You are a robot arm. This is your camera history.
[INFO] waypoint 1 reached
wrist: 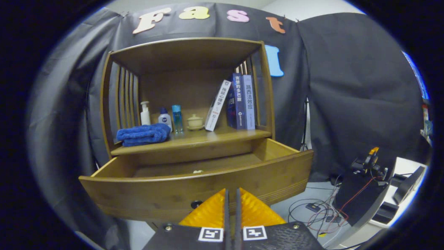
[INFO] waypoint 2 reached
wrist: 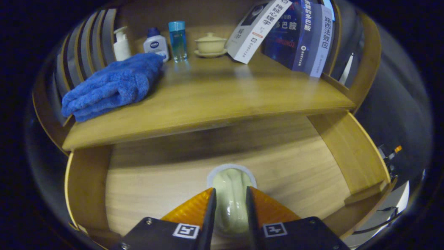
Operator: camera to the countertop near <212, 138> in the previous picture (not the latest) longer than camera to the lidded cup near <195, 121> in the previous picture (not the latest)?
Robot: No
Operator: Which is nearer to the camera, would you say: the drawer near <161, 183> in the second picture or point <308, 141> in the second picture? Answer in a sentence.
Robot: Measured from the camera, the closer of the drawer near <161, 183> in the second picture and point <308, 141> in the second picture is the drawer near <161, 183> in the second picture.
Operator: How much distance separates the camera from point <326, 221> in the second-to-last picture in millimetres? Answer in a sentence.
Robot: From the lens, point <326, 221> in the second-to-last picture is about 474 mm away.
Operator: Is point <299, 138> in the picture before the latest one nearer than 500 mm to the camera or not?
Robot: No
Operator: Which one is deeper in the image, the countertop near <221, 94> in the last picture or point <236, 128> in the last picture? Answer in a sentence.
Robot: Comparing how far point <236, 128> in the last picture and the countertop near <221, 94> in the last picture are from the camera, the farther is point <236, 128> in the last picture.
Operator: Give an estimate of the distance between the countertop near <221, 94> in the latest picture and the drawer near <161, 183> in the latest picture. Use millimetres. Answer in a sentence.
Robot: The distance separating the countertop near <221, 94> in the latest picture and the drawer near <161, 183> in the latest picture is roughly 183 mm.
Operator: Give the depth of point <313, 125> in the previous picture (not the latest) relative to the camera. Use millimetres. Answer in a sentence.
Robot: The range from the camera to point <313, 125> in the previous picture (not the latest) is 1008 mm.
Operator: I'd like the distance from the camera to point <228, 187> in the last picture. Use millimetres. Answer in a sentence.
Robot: The distance between the lens and point <228, 187> in the last picture is 152 mm.
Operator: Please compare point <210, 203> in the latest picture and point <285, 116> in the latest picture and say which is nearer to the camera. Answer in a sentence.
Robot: In the depth comparison of point <210, 203> in the latest picture and point <285, 116> in the latest picture, the closer one is point <210, 203> in the latest picture.
